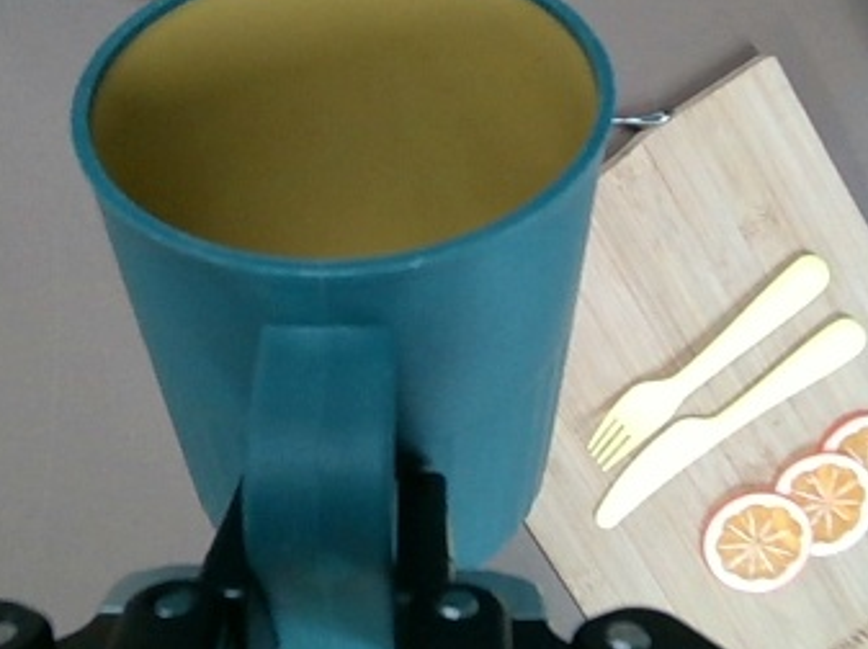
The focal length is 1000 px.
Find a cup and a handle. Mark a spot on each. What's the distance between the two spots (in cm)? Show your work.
Cup: pixel (338, 148), depth ≈ 19.7 cm
Handle: pixel (802, 282), depth ≈ 52.1 cm
Difference in the image plane ≈ 22.9 cm
Depth difference = 52.1 - 19.7 = 32.4 cm
Total distance = sqrt(difference in the image plane^2 + depth difference^2) = sqrt(22.9^2 + 32.4^2) = 39.7 cm
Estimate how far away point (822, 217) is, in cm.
52.7
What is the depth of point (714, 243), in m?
0.522
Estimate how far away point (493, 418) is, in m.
0.152
